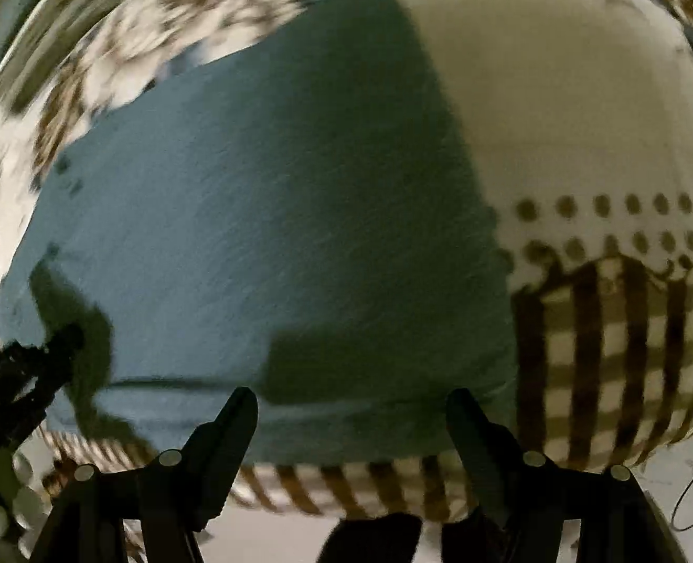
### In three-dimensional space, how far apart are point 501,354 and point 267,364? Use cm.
9.8cm.

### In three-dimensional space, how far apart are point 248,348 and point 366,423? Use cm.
6.2cm.

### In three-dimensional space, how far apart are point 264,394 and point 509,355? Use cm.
10.7cm.

